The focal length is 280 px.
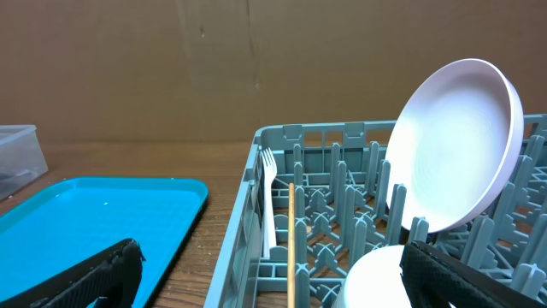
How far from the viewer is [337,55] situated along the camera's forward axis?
0.539m

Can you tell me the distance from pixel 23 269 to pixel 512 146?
1.717ft

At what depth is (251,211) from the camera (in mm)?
289

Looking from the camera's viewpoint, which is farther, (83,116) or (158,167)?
(83,116)

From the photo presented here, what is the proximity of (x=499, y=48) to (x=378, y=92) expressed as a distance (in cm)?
21.6

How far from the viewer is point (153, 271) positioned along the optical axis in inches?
12.57

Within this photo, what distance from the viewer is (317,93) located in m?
0.577

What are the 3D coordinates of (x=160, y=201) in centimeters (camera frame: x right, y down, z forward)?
(-17.9, 7.8, 44.7)

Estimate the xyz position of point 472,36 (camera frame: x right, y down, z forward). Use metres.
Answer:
(0.360, -0.209, 0.492)

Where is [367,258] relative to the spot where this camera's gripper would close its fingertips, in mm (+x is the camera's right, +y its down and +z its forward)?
(70, 42, 107)

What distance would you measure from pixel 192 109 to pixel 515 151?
571 millimetres

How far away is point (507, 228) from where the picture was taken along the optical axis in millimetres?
317

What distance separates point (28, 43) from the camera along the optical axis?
2.081ft

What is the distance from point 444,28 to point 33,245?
0.733 metres

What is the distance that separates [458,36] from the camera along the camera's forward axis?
49.4 centimetres

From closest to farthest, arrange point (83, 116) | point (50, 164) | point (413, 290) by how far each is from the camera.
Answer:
point (413, 290)
point (50, 164)
point (83, 116)

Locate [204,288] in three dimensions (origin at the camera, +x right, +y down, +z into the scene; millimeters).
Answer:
(-72, 147, 298)

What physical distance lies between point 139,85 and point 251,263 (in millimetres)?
530

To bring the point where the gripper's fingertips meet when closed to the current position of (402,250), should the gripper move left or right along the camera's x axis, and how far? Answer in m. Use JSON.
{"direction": "right", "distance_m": 0.098}

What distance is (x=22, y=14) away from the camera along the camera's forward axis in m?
0.607

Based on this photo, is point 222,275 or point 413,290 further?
point 222,275

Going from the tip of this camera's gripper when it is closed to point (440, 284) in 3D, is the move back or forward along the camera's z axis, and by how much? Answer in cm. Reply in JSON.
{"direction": "back", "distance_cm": 2.0}

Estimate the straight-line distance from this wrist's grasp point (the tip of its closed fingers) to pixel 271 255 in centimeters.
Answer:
22.3

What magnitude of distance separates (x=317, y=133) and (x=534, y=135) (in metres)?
0.303

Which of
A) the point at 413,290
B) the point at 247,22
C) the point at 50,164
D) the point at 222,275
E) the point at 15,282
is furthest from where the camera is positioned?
the point at 50,164

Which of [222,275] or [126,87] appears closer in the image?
[222,275]

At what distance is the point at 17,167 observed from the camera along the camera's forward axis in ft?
1.700
